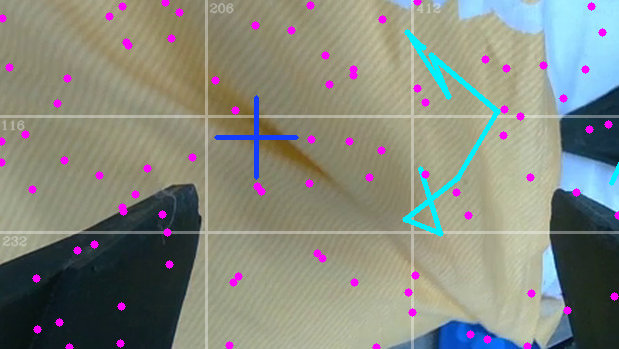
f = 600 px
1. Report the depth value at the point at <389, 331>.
217 millimetres
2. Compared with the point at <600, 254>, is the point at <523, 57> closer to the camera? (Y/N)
N
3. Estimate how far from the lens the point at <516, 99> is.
173 millimetres
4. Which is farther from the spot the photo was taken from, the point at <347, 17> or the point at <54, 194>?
The point at <54, 194>
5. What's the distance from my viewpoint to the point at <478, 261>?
195 millimetres
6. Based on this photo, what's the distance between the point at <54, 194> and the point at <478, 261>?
134 millimetres
